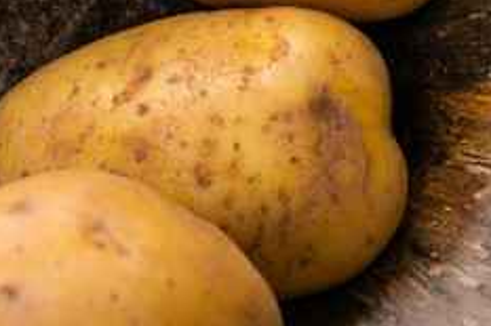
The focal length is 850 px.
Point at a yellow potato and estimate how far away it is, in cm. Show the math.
Position in the image: (224, 131)
Endpoints: (9, 93), (405, 169)
Apparent size = √((405 − 9)² + (169 − 93)²) = 403 px
Physical size ≈ 9.3 cm
Depth = focal length × physical size / apparent size = 850 × 9.3 / 403 = 19.6 cm
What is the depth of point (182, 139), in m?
0.191
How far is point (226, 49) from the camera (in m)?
0.201
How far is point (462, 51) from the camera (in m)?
0.222
